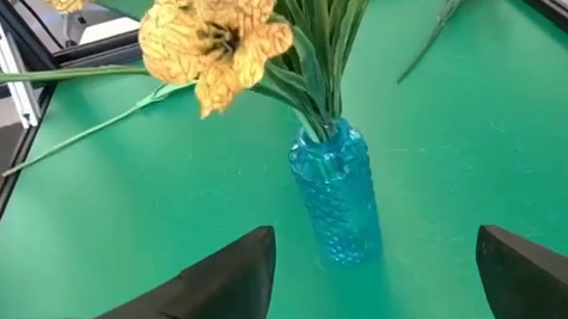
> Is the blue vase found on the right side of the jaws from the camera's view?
No.
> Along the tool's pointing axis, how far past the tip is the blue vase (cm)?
Approx. 12.1 cm.
